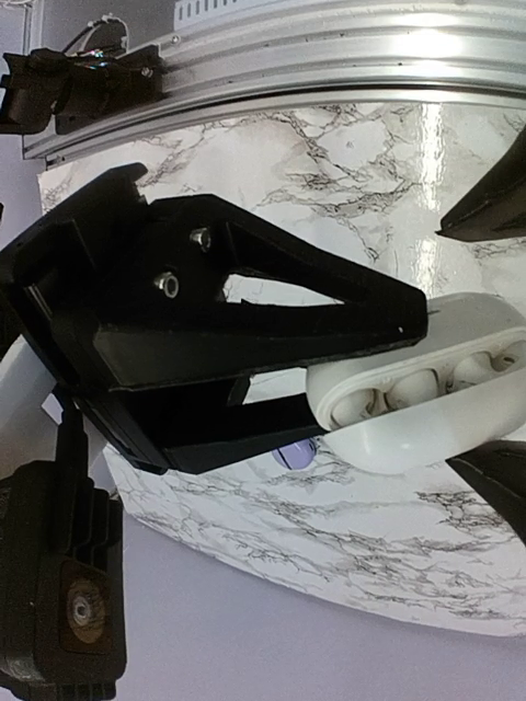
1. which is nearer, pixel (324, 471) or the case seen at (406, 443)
The case seen at (406, 443)
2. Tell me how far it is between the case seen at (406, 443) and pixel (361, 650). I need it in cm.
62.2 cm
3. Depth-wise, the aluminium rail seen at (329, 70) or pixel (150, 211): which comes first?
Pixel (150, 211)
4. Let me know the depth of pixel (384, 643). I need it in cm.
45.6 cm
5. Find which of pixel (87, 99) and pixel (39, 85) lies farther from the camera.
Pixel (87, 99)
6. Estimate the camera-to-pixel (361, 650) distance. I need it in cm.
45.2 cm
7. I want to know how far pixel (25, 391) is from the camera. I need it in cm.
8.6 cm
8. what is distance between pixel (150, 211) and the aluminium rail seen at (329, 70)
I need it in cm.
24.7 cm
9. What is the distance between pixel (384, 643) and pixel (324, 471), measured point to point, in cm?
37.3 cm
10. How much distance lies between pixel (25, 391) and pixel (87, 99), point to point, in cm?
38.9 cm
